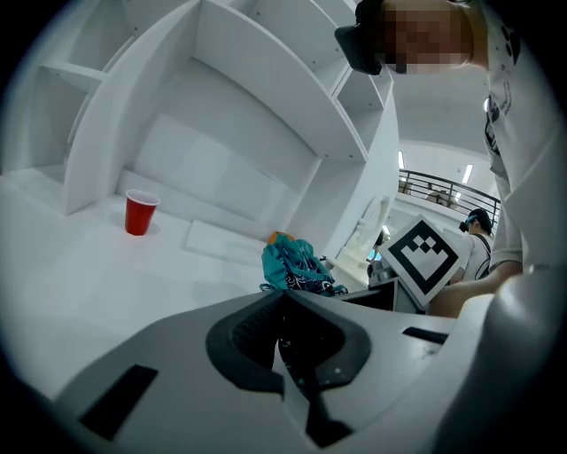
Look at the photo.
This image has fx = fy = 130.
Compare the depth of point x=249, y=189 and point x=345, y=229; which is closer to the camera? Point x=249, y=189.
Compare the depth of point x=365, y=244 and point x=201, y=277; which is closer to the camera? Point x=201, y=277.
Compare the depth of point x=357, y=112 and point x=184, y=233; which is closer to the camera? Point x=184, y=233.
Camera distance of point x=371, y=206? Approximately 1316 mm.
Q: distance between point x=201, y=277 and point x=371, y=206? Approximately 1622 mm.
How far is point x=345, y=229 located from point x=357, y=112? I'd say 944 mm.
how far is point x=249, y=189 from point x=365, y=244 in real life ~1597 mm
